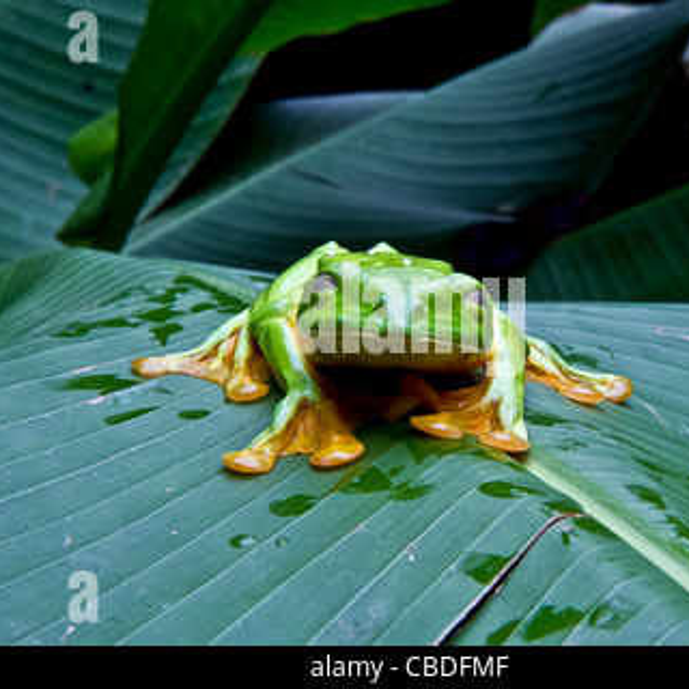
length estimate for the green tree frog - 0.072 meters
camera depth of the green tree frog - 0.173 meters
